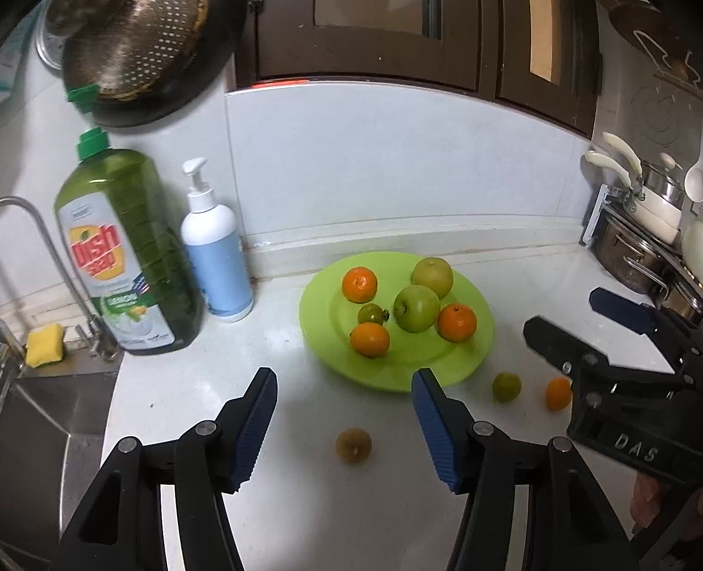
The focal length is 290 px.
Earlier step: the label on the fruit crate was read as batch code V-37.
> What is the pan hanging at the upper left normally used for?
Cooking food
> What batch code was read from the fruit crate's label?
V-37
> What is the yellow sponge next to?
The sink and its tap
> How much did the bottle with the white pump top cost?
The photo doesn't show what the bottle cost, so I can't tell.
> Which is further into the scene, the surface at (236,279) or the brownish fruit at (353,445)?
The surface at (236,279).
